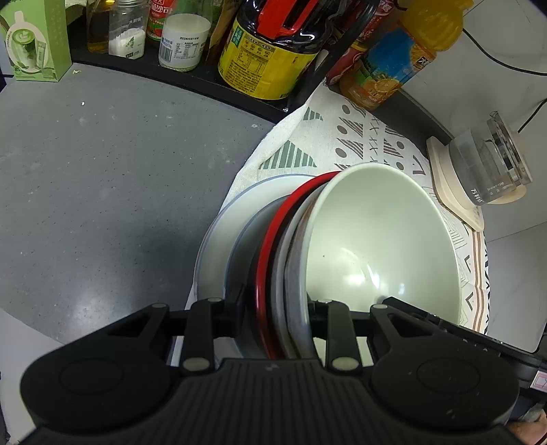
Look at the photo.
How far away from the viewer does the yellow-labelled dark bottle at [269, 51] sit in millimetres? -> In this image, the depth of the yellow-labelled dark bottle at [269, 51] is roughly 200 mm.
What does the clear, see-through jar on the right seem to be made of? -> It seems to be made of clear glass or plastic.
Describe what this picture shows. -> A black gripper is in front of a tilted stack of bowls on a patterned cloth, on a grey table with jars and bottles along the back.
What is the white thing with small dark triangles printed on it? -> It is a patterned cloth, like a kitchen towel.
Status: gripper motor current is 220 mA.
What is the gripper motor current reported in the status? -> The gripper motor current is 220 mA.
